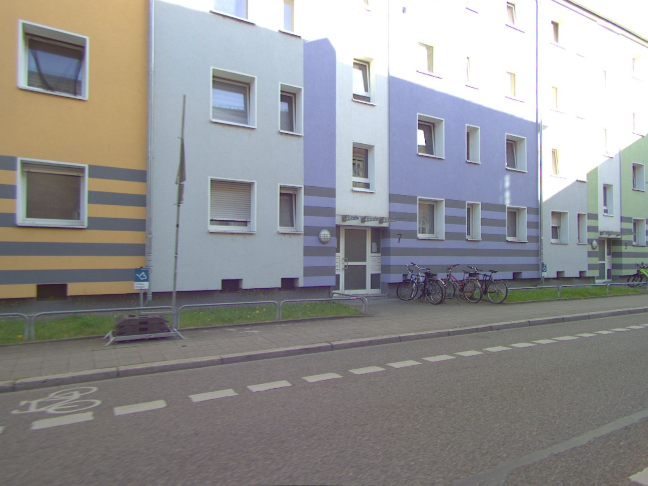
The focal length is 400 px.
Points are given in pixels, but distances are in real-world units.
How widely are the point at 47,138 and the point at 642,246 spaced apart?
2646cm

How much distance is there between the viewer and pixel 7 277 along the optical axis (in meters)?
7.82

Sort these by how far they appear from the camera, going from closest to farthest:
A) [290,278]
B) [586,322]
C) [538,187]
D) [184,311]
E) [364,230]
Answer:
[184,311]
[586,322]
[290,278]
[364,230]
[538,187]

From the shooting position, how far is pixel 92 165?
8.69 m

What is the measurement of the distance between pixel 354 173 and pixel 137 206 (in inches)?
257

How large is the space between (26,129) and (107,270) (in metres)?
3.27

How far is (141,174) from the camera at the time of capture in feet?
30.4

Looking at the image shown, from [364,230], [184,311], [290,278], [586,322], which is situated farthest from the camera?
[364,230]

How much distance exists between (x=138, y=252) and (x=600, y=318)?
1126 centimetres

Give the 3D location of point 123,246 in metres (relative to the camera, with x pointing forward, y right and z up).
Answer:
(9.04, -4.65, -0.09)

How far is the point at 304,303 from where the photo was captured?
9.83 metres

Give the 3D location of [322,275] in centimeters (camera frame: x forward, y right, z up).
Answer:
(1178, -4, -92)

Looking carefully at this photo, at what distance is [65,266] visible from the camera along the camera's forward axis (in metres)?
8.39

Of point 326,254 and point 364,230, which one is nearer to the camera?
point 326,254

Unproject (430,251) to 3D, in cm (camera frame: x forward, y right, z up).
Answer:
(1404, 367, -29)

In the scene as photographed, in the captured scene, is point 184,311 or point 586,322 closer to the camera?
point 184,311

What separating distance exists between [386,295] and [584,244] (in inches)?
460

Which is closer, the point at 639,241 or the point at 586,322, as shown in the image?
the point at 586,322

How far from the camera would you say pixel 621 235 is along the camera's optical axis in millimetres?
20618

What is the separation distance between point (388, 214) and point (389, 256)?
1.35m

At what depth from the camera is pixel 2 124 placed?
7819 mm

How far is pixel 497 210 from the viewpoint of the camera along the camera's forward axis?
1585 centimetres

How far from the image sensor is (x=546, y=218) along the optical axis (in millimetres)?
17528
